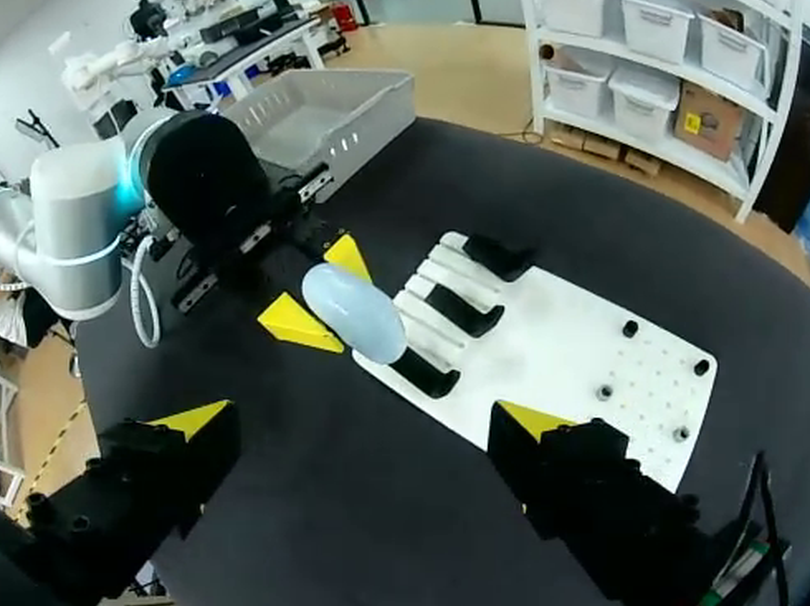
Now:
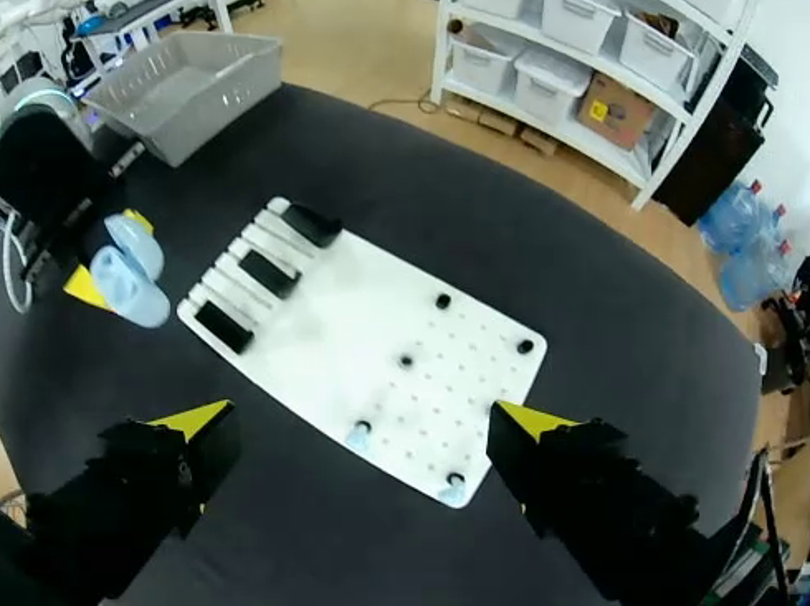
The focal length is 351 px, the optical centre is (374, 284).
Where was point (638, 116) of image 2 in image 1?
[729, 122]
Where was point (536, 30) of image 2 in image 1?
[621, 46]
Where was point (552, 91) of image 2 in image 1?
[649, 108]
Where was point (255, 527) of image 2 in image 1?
[437, 578]
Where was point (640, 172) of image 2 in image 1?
[740, 182]
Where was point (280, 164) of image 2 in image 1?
[435, 199]
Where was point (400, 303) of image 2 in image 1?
[592, 332]
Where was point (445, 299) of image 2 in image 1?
[632, 326]
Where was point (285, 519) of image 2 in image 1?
[473, 567]
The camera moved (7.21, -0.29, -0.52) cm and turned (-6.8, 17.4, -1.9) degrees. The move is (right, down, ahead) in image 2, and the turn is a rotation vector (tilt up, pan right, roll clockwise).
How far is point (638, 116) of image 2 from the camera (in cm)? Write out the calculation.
In image 1: (729, 122)
Lens distortion: too large to triangulate
Depth: about 107.1 cm
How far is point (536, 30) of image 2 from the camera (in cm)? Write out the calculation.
In image 1: (621, 46)
Lens distortion: too large to triangulate
Depth: about 98.8 cm
